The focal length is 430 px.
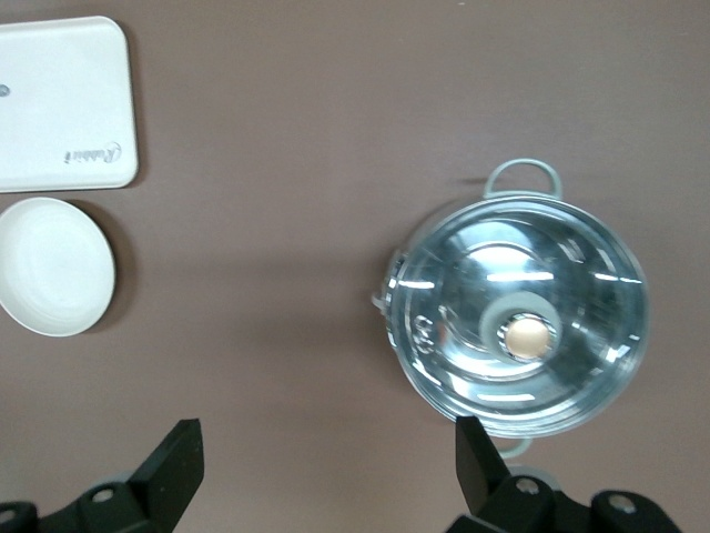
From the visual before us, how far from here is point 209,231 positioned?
1.927ft

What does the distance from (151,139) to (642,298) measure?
0.616m

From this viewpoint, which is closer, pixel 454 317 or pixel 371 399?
pixel 454 317

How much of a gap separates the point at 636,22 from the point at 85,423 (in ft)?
3.007

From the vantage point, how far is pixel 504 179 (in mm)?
522

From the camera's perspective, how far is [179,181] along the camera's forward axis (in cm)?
58.4

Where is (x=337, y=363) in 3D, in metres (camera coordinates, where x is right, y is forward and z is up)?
(-0.027, 0.585, -0.130)

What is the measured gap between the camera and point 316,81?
0.540 m

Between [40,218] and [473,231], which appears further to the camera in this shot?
[40,218]

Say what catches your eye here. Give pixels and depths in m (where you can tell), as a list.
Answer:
- round plate [52,267]: 0.627 m
- rabbit tray [61,106]: 0.590 m
- glass lid [516,328]

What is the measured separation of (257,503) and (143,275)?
37.4 centimetres

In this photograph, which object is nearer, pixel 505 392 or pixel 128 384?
pixel 505 392

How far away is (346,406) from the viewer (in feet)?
1.941

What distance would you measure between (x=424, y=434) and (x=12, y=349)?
2.098 ft

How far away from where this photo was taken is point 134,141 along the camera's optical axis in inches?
22.90

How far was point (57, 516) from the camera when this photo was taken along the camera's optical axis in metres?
0.104

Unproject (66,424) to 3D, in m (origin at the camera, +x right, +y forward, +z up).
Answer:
(-0.456, 0.664, -0.244)

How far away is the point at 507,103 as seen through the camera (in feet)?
1.676
